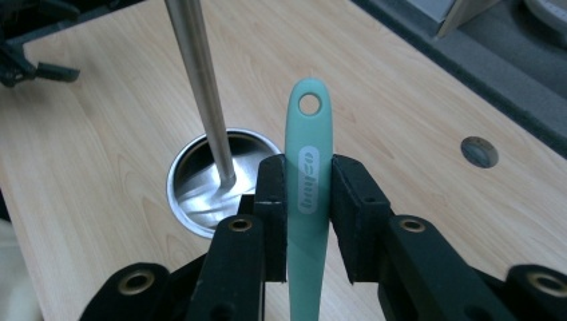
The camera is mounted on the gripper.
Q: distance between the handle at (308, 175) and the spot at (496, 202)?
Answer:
0.357 m
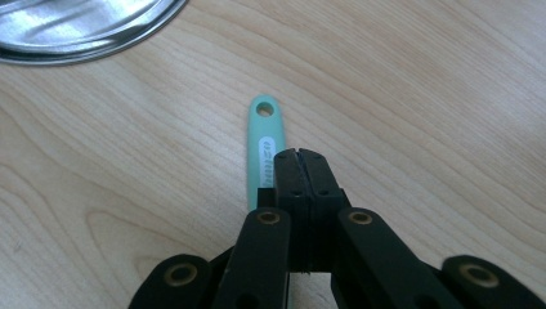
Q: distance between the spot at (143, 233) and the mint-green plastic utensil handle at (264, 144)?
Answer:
0.061 m
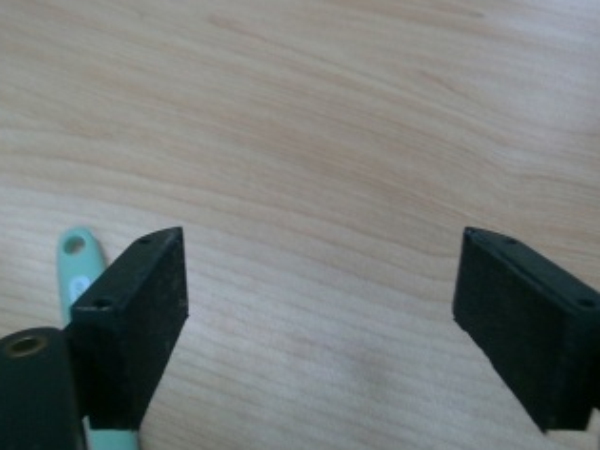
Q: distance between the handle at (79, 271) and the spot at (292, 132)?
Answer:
0.105 m
